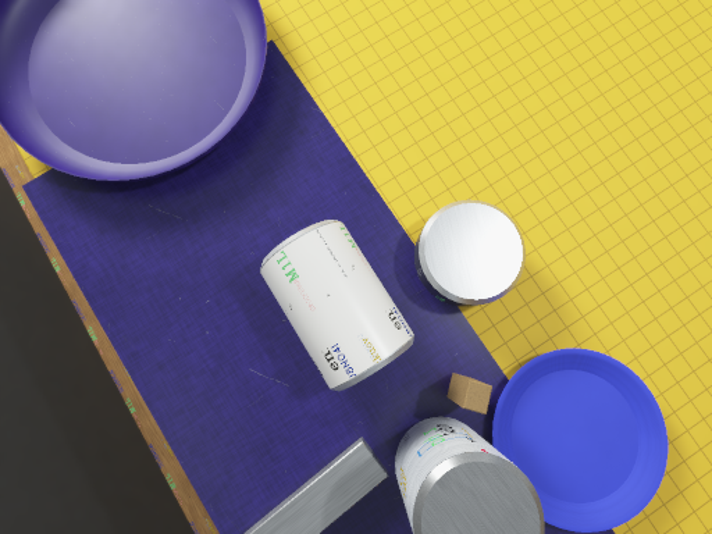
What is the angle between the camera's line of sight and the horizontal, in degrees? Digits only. 81
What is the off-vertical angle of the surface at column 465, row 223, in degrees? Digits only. 90
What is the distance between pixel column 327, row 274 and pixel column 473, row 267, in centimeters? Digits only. 11.8
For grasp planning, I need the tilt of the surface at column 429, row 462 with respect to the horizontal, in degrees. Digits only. 90
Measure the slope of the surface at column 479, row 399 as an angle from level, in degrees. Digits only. 0
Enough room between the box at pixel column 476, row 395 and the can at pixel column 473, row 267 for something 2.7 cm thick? yes
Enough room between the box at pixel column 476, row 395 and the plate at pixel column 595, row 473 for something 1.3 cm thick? yes
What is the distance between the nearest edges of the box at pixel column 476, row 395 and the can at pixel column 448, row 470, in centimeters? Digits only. 1.5
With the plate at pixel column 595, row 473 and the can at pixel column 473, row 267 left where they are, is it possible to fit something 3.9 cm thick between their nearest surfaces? yes
